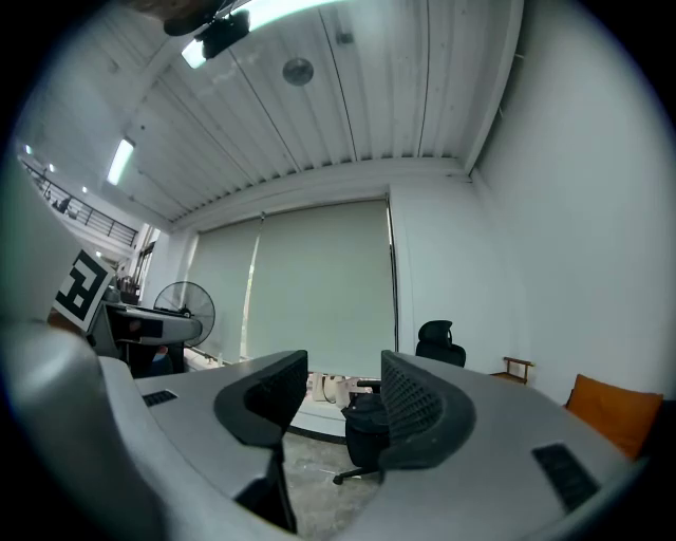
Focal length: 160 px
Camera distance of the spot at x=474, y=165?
about 5 feet
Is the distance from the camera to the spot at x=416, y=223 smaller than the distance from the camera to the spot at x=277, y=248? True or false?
true
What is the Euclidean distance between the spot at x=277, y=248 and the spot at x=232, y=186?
about 5 feet
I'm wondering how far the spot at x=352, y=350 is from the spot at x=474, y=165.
about 9 feet
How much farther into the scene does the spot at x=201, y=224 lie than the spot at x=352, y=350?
about 3 feet
